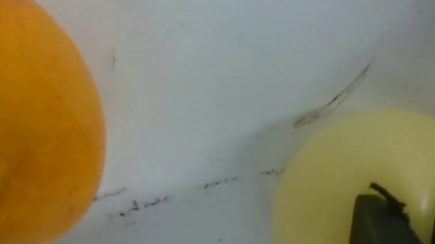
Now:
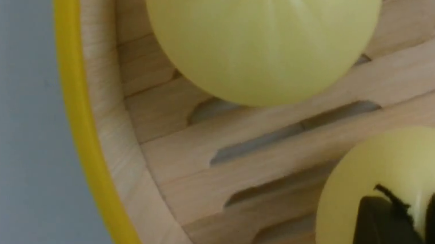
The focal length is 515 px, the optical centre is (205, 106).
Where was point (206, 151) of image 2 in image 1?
out of view
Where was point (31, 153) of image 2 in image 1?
hidden
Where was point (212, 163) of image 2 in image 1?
out of view
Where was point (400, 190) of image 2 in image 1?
moved
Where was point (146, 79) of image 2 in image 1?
out of view
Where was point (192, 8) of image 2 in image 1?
out of view
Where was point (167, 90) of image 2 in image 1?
out of view
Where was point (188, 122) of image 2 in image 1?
out of view
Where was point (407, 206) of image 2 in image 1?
on the gripper
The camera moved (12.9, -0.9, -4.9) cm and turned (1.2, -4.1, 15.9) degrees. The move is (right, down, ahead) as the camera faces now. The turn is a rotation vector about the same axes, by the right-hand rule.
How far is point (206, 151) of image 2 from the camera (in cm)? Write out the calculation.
Match in image 1: out of view, so can't triangulate
Depth by eye ≈ 15.1 cm
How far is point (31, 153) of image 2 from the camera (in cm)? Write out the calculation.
Match in image 1: hidden, so can't triangulate
Depth by eye ≈ 18.7 cm
